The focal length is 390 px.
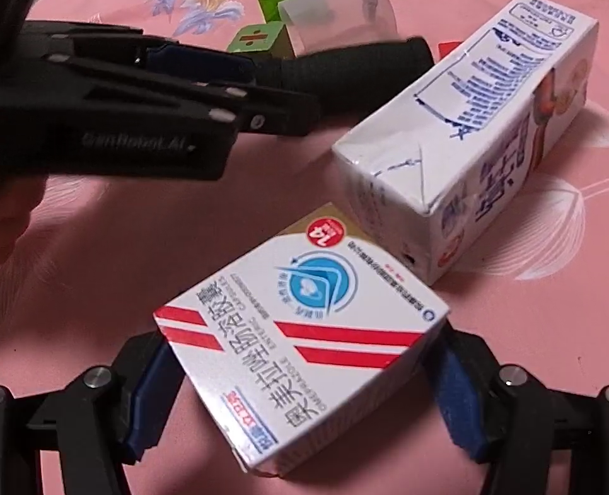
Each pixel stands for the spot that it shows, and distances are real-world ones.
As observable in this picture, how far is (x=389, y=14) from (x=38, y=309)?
23.7 cm

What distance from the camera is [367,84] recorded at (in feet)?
0.507

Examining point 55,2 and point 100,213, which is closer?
point 100,213

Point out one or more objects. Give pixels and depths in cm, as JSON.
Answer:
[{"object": "white medicine box", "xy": [302, 333], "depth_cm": 8.0}]

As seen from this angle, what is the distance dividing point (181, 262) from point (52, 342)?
0.071 meters

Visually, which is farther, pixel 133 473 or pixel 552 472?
pixel 133 473

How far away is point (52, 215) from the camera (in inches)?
7.23

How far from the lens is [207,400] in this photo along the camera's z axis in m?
0.074

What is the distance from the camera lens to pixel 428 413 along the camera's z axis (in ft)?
0.326

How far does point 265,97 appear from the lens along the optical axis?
13.3 cm

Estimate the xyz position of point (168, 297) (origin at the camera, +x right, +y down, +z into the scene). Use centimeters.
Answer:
(-5.1, 2.0, 14.0)

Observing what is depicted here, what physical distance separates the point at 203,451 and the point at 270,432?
0.176ft

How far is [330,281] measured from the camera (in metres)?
0.087

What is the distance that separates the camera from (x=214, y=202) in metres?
0.163

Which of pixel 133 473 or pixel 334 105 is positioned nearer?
pixel 133 473

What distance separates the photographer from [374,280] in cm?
8.6

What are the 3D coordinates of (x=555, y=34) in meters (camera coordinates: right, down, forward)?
(0.092, -0.074, 0.103)

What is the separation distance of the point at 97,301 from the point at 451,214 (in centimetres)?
13.8
